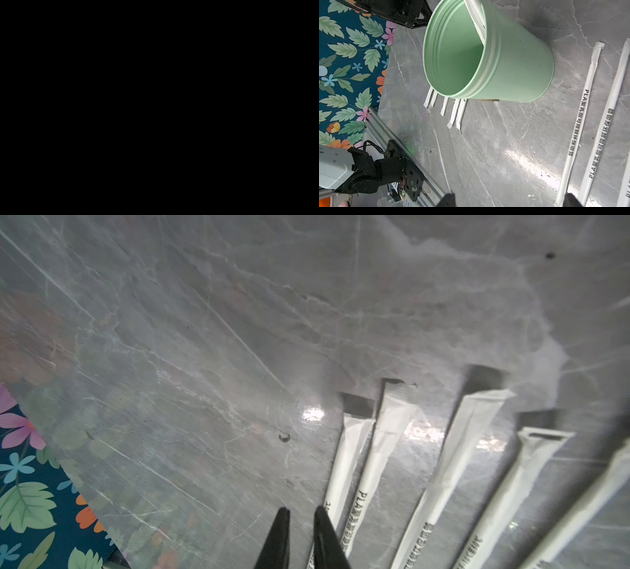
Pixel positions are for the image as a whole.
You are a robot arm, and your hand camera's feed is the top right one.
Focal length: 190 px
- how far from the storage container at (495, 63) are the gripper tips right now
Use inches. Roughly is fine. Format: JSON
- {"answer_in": 5}
